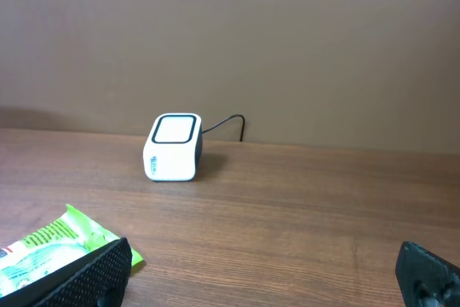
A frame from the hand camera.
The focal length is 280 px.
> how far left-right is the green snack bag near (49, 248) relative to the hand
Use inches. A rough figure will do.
9 inches to the left
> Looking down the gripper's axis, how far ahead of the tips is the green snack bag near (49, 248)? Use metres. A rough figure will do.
about 0.14 metres
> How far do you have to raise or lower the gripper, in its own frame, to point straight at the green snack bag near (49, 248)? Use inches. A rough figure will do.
5 inches down
